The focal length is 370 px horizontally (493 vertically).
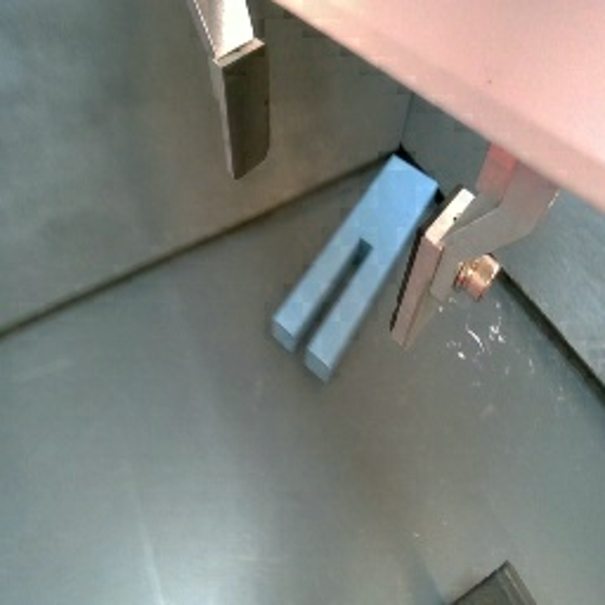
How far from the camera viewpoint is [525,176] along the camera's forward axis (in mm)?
83

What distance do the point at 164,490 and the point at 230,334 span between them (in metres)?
0.08

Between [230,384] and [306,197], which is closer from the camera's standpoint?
[230,384]

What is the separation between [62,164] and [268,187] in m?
0.13

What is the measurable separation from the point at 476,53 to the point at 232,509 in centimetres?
17.5

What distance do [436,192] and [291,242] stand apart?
114mm

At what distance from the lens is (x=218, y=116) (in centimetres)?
24.4

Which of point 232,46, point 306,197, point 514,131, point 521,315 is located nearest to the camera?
point 514,131

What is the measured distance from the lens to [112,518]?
0.18 meters

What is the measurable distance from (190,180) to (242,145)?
0.410 ft

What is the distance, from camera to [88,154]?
218mm

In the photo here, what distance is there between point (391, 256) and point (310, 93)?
107 mm

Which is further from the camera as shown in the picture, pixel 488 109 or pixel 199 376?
pixel 199 376

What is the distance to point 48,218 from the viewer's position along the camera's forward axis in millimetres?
215

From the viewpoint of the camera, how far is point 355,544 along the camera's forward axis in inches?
7.08

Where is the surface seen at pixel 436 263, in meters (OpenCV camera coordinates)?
(0.041, -0.009, 0.107)

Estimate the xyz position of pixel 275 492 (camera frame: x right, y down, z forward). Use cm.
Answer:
(-1.0, 7.2, 18.9)

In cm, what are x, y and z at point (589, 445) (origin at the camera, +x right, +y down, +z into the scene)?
(16.7, 6.0, 20.8)

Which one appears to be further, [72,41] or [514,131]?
[72,41]

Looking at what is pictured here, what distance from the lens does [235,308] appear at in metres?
0.24

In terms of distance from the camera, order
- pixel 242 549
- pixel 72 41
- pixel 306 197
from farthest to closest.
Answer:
1. pixel 306 197
2. pixel 72 41
3. pixel 242 549

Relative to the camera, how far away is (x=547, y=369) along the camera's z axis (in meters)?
0.23

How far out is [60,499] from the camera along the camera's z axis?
0.18 meters
